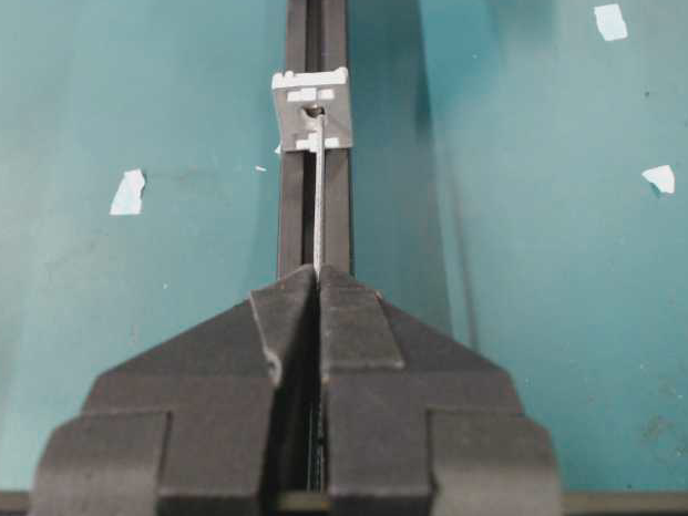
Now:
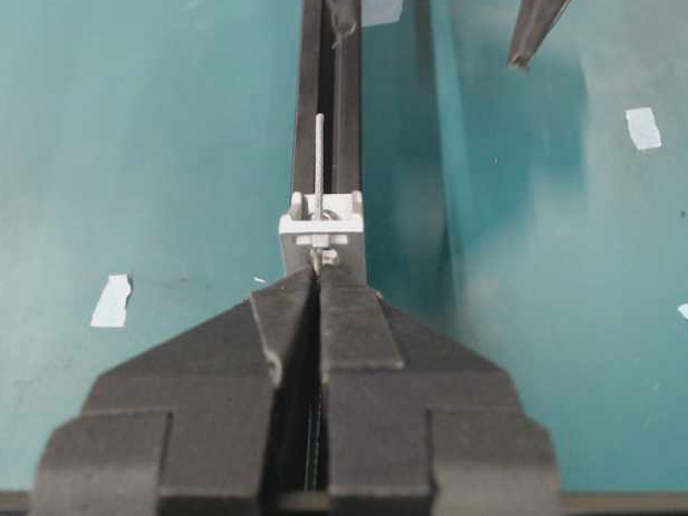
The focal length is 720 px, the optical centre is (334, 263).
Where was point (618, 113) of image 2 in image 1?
[587, 10]
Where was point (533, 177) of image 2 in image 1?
[509, 69]
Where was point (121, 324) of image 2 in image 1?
[137, 212]
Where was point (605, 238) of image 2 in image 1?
[576, 117]
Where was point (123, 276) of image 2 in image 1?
[137, 171]
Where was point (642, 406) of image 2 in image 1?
[610, 256]
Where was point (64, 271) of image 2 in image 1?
[83, 170]
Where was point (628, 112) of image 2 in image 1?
[596, 8]
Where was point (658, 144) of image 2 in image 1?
[624, 35]
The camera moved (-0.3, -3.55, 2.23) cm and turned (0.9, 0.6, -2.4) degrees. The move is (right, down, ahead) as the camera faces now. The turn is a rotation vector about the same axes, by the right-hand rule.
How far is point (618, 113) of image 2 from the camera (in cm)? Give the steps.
In image 1: (587, 10)
Lens distortion: small
Without the rotation = (587, 10) rotated by (-0.9, -0.6, 2.4) degrees = (587, 34)
Parallax in y = 34 − 113 = -79 px
Pixels from centre = 34 − 263 = -229 px
Depth = (focal length × move down − pixels from centre × move ahead) / parallax = (720 × (-3.55) − (-229) × 2.23) / (-79) = (-2556 − (-510.67)) / (-79) = -2045.33 / (-79) = 25.9 cm
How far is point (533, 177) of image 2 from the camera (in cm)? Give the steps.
In image 1: (509, 69)
Lens distortion: small
Without the rotation = (509, 69) rotated by (-0.9, -0.6, 2.4) degrees = (508, 89)
Parallax in y = 89 − 177 = -88 px
Pixels from centre = 89 − 263 = -174 px
Depth = (focal length × move down − pixels from centre × move ahead) / parallax = (720 × (-3.55) − (-174) × 2.23) / (-88) = (-2556 − (-388.02)) / (-88) = -2167.98 / (-88) = 24.6 cm
